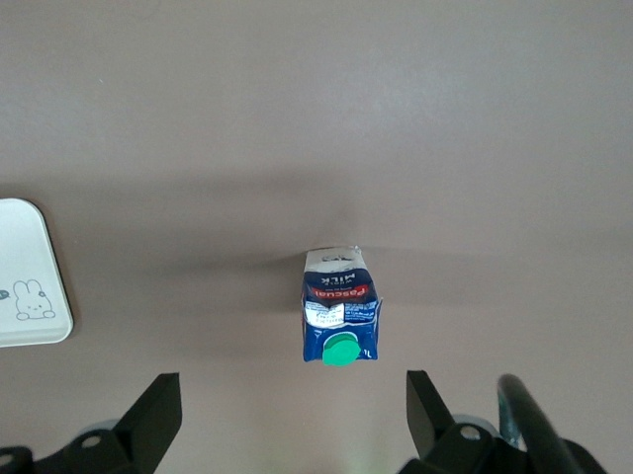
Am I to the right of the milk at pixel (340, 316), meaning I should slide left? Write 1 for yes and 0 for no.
0
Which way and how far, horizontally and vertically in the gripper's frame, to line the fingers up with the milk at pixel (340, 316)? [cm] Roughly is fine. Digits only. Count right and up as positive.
(3, -3)
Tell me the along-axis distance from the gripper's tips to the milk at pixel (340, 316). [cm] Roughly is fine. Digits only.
17
